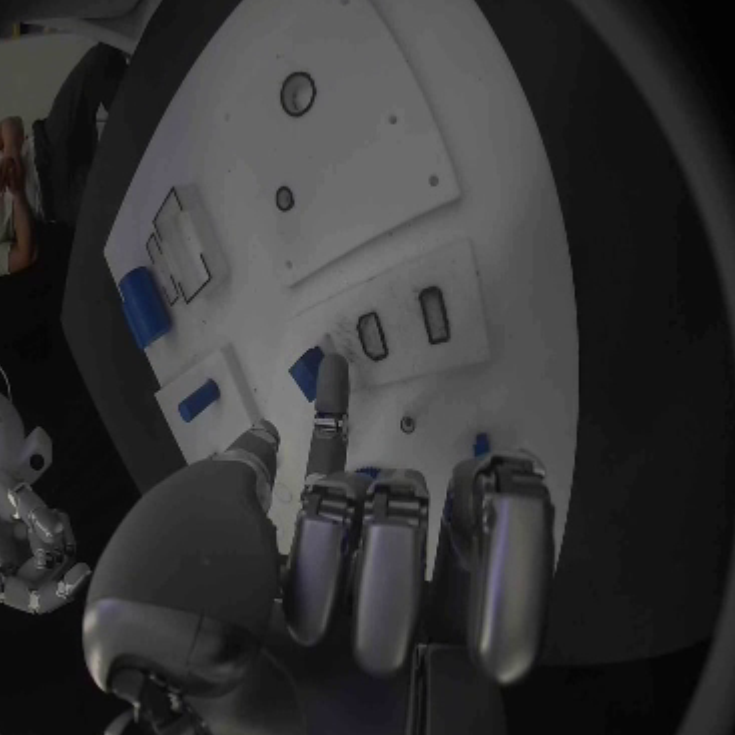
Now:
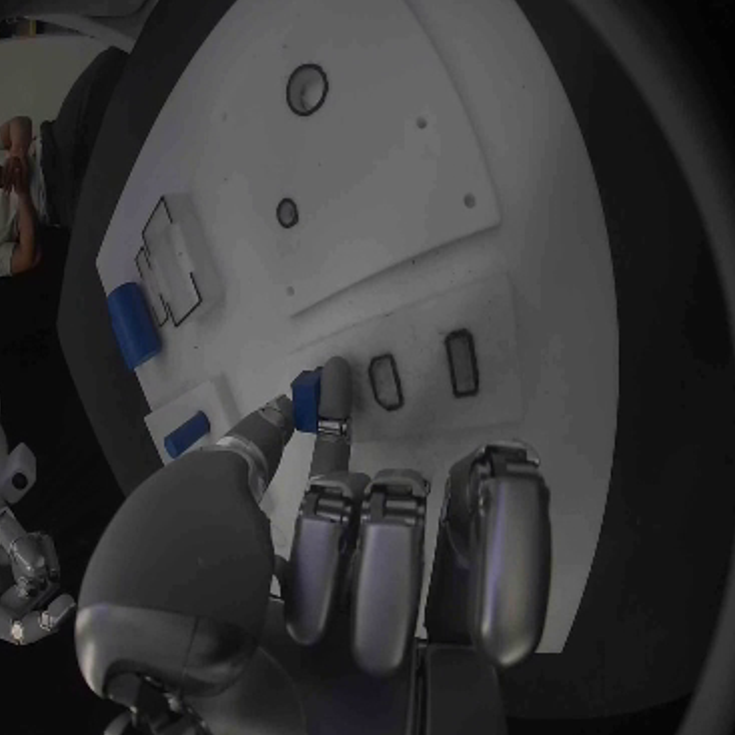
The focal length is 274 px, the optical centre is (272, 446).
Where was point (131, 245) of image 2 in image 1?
[141, 232]
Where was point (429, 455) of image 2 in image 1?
[412, 399]
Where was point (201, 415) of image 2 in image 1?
[210, 382]
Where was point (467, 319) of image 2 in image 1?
[436, 278]
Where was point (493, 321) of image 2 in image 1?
[458, 278]
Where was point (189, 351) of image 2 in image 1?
[198, 326]
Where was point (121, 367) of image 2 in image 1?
[131, 348]
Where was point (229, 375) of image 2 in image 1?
[236, 344]
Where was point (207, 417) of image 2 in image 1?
[216, 384]
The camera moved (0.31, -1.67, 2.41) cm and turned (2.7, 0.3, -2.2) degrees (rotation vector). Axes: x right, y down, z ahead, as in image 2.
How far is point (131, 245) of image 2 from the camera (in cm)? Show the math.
In image 1: (141, 232)
Lens distortion: too large to triangulate
Estimated depth ≈ 21.2 cm
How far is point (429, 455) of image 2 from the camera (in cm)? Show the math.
In image 1: (412, 399)
Lens distortion: too large to triangulate
Estimated depth ≈ 13.4 cm
